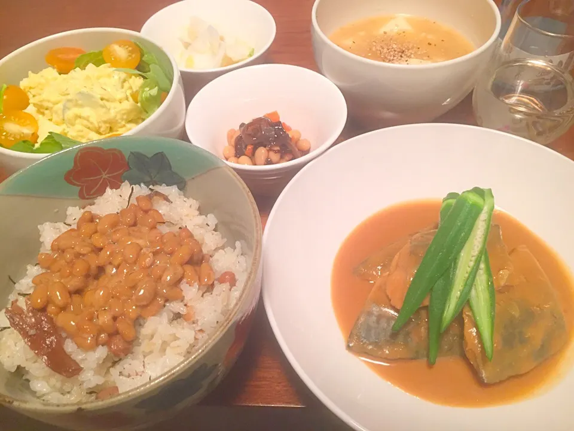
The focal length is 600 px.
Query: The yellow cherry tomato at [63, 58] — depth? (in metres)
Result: 0.389 m.
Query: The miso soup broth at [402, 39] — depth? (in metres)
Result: 0.420 m.
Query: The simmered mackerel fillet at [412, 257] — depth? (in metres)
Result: 0.322 m.
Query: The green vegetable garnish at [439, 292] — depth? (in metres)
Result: 0.306 m.
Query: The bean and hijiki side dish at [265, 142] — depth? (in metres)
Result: 0.370 m.
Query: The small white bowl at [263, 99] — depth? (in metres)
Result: 0.408 m.
